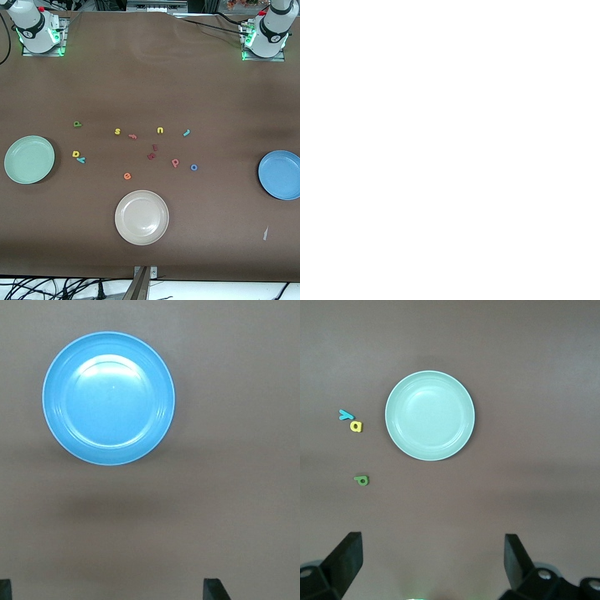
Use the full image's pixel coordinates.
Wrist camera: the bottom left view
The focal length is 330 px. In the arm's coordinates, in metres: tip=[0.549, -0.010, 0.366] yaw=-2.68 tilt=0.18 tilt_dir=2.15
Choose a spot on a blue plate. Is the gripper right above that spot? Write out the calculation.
Blue plate: at (109, 399)
Spot straight below the gripper: (116, 441)
Gap right in the image ≈ -0.010 m
Gap up in the image ≈ 0.065 m
Image right, in the arm's axes = (cos(yaw), sin(yaw)) = (cos(-2.68), sin(-2.68)) = (-0.895, -0.445)
Image up, in the arm's axes = (-sin(yaw), cos(yaw)) = (0.445, -0.895)
Move = gap right * image right + gap up * image up = -0.010 * (-0.895, -0.445) + 0.065 * (0.445, -0.895) = (0.038, -0.054) m
Target = tip + move = (0.549, -0.010) + (0.038, -0.054) = (0.587, -0.064) m
Length of the move = sqrt(0.038^2 + (-0.054)^2) = 0.066 m
Lined up (within 0.02 m)? 0.066 >= 0.02, so no
